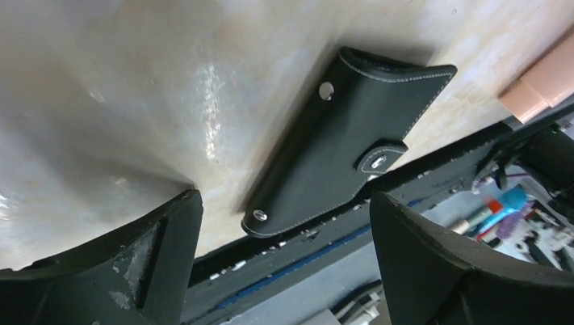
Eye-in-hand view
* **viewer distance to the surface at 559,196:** 407 millimetres
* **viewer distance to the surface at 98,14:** 76 millimetres
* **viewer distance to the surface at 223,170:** 149 millimetres
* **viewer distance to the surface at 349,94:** 129 millimetres
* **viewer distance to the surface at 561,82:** 244 millimetres
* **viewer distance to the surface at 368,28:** 128 millimetres
